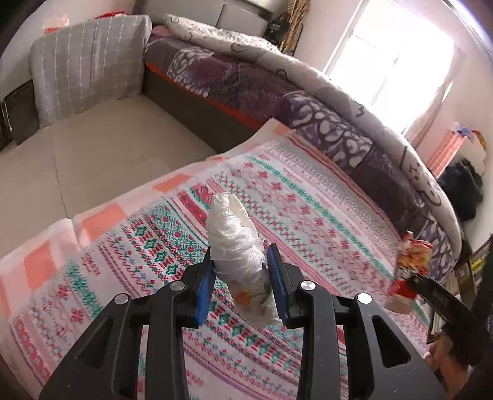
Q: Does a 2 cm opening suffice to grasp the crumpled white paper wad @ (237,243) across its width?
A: No.
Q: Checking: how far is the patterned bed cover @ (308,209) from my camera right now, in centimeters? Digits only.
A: 28.5
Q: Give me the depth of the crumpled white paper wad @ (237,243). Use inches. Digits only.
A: 3.8
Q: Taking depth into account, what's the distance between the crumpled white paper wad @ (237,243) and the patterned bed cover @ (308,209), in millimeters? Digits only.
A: 216
